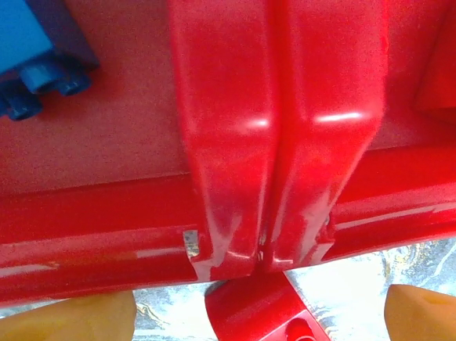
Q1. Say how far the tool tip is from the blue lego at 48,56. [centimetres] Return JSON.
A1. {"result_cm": 8.4}

